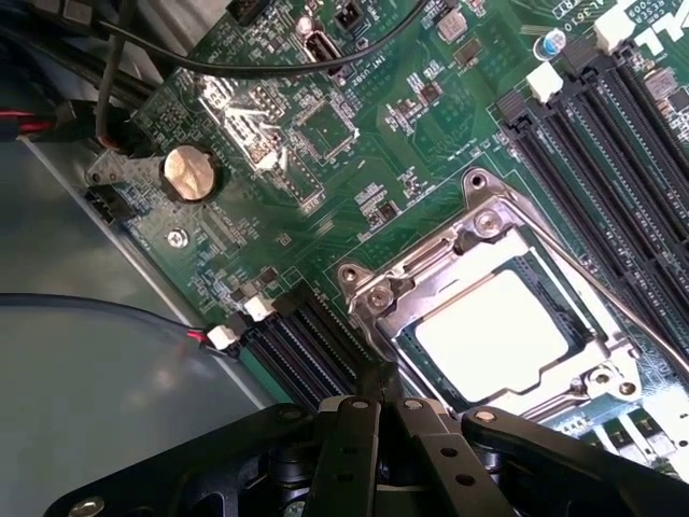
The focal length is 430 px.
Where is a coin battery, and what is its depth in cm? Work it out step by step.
Position in the image: (188, 172)
Edges: (173, 149), (209, 194)
Apparent size = sqrt((209 - 173)^2 + (194 - 149)^2) = 58 px
True size: about 2.1 cm
Depth = focal length * true size / apparent size = 430 * 2.1 / 58 = 15.6 cm
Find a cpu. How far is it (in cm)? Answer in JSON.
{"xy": [500, 327], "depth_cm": 15.0}
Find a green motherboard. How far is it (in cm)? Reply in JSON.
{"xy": [355, 119], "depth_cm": 14.5}
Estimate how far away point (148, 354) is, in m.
0.150
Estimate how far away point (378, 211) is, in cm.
15.3
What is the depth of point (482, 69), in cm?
13.4
